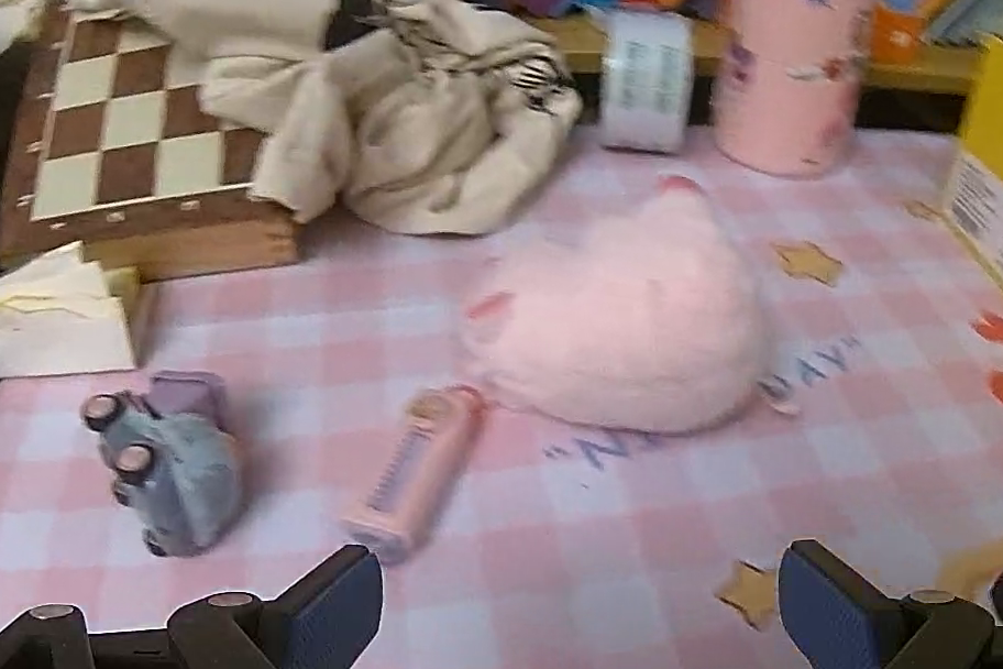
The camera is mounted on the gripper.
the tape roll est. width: 5 centimetres
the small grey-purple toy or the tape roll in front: the small grey-purple toy
